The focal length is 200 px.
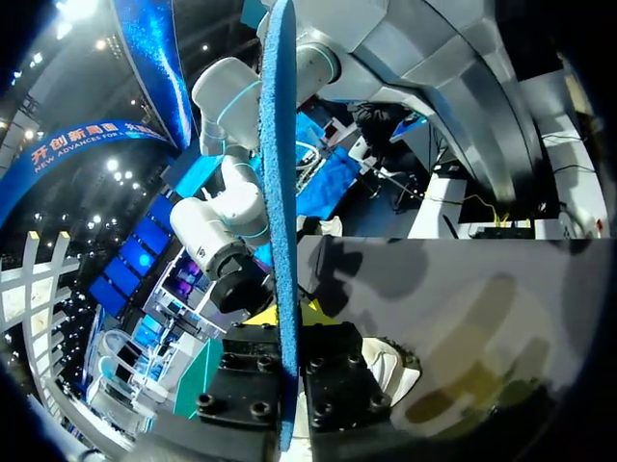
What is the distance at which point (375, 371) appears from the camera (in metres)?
0.184

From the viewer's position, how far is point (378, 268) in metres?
0.450

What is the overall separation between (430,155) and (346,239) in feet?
2.365

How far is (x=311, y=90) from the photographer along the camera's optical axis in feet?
1.183

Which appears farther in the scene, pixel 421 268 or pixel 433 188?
pixel 433 188

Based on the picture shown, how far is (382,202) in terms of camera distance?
85.70 inches

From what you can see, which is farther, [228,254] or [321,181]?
[321,181]

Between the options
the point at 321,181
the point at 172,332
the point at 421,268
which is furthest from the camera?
the point at 172,332

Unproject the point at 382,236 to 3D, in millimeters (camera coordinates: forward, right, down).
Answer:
(1783, 746, 56)

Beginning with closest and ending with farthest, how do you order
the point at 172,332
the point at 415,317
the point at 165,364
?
the point at 415,317 < the point at 165,364 < the point at 172,332

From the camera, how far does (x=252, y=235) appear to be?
45.4cm

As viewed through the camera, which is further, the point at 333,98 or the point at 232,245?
the point at 333,98

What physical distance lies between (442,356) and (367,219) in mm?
2105

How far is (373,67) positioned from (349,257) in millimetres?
511

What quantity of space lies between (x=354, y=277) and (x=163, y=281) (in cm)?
644.9

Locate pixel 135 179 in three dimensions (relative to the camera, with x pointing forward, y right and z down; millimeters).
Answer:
(4359, -4840, -1482)

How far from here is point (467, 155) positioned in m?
0.439

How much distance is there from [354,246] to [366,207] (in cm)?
194.9

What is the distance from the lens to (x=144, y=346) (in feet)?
12.155

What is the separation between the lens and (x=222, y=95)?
0.277 meters

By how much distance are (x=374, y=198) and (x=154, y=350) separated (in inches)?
244.55

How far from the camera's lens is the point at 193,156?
2.027 m

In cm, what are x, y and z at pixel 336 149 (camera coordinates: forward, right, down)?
(255.9, 47.6, -107.9)
